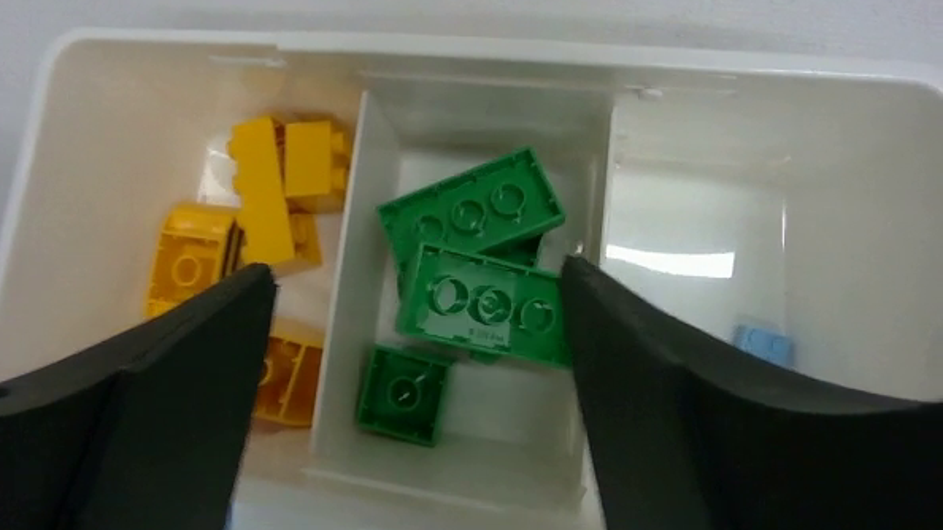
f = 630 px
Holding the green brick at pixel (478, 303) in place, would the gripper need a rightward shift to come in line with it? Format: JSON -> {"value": true}
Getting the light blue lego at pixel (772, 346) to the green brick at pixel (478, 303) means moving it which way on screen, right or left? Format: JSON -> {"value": "left"}
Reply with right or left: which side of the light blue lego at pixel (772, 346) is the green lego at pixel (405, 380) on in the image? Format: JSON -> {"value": "left"}
